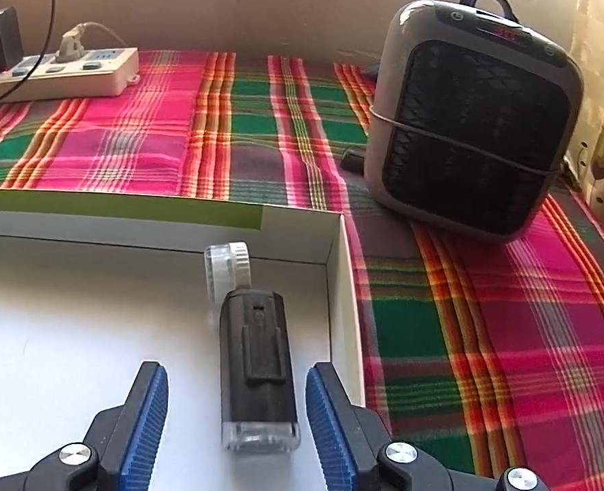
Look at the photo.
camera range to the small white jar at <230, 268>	0.17 meters
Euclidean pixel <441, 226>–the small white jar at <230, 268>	0.14 meters
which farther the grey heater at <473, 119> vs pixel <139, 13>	pixel <139, 13>
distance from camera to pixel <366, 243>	0.24 meters
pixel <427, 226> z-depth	0.26 meters
